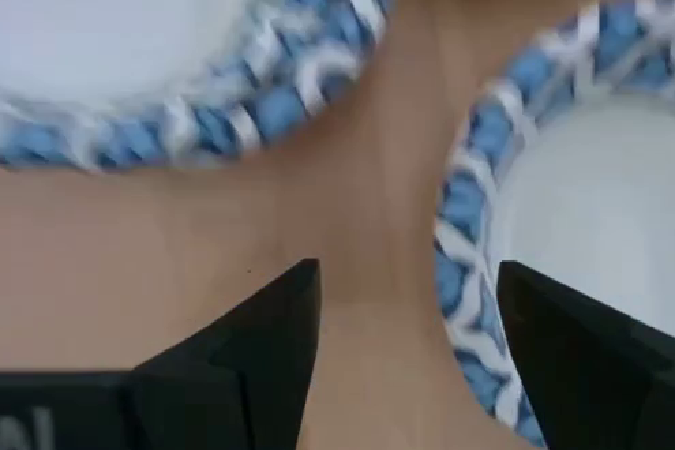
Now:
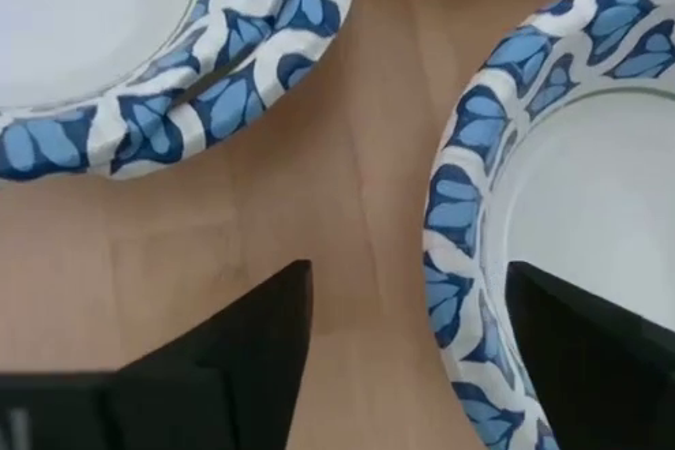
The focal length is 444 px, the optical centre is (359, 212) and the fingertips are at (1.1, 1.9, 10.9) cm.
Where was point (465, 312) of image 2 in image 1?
[467, 291]
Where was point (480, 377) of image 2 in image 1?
[477, 344]
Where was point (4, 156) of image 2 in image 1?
[105, 151]
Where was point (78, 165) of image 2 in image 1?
[161, 160]
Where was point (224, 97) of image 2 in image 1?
[274, 104]
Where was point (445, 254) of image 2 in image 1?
[452, 241]
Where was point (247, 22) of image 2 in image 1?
[293, 36]
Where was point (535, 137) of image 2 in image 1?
[540, 141]
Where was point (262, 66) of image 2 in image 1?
[306, 78]
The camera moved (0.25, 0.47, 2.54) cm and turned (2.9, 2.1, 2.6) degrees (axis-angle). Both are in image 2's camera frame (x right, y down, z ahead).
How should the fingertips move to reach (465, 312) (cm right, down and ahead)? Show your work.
In image 1: (467, 291)
Lens distortion: small
With the camera's turn undone = (467, 291) rotated by (-2.9, -2.1, -2.6) degrees = (455, 309)
Parallax in x = 455 - 465 = -10 px
Pixels from centre = 455 - 359 = 96 px
Depth = (focal length * move right - pixels from centre * move ahead) / parallax = (444 * 0.25 - 96 * 2.54) / (-10) = (111 - 243.84) / (-10) = -132.84 / (-10) = 13.3 cm
Right of the camera = (x - centre x) * depth / focal length = (465 - 359) * 13.3 / 444 = 3.2 cm
Down from the camera = (y - centre y) * depth / focal length = (312 - 212) * 13.3 / 444 = 3.0 cm
From the fingertips = (right, down, depth) - fingertips = (3.2, 3.0, 13.3) - (1.1, 1.9, 10.9) = (2.1, 1.1, 2.4) cm
If I closed now, would that point be between the fingertips? no
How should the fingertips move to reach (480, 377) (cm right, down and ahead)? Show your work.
In image 1: (477, 344)
Lens distortion: small, but there's too little parallax to triangulate reliably
Depth: about 12.5 cm
Right of the camera = (x - centre x) * depth / focal length = (480 - 359) * 12.5 / 444 = 3.4 cm
Down from the camera = (y - centre y) * depth / focal length = (377 - 212) * 12.5 / 444 = 4.6 cm
From the fingertips = (right, down, depth) - fingertips = (3.4, 4.6, 12.5) - (1.1, 1.9, 10.9) = (2.3, 2.7, 1.6) cm
If I closed now, would that point be between the fingertips? no
